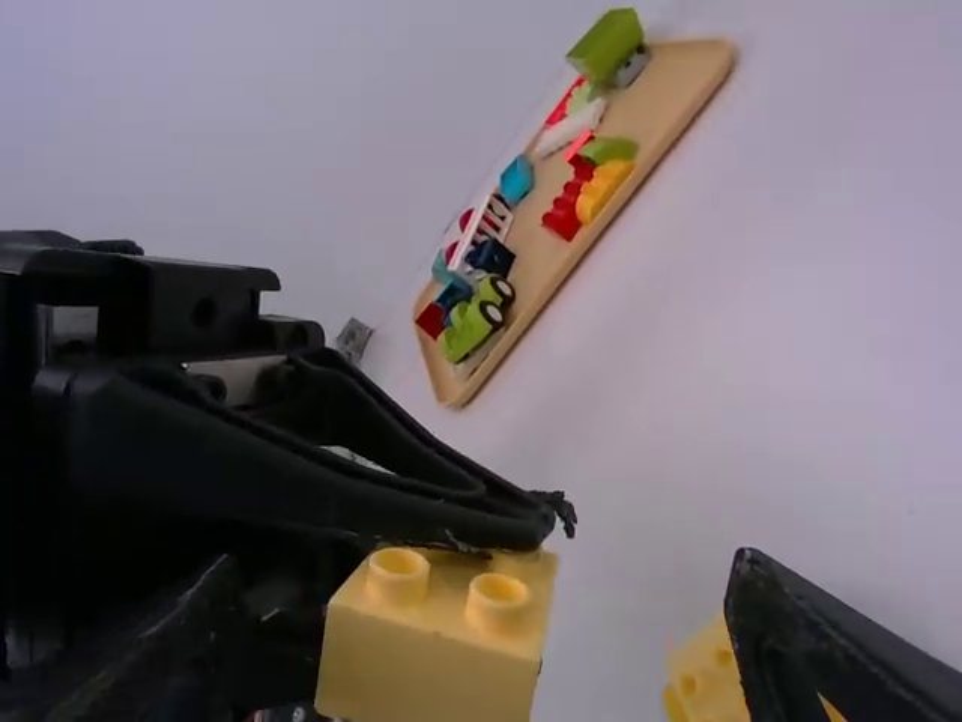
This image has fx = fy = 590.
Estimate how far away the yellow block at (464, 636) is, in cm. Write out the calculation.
Physical size: about 3.3 cm
Endpoints: (325, 632), (545, 639)
Size in pixels = sqrt((545 - 325)^2 + (639 - 632)^2) = 220 px
Distance from the camera = focal length * physical size / size in pixels = 590 * 3.3 / 220 = 8.8 cm
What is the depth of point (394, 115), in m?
0.749
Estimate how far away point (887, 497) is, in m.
0.216
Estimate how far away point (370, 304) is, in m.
0.864
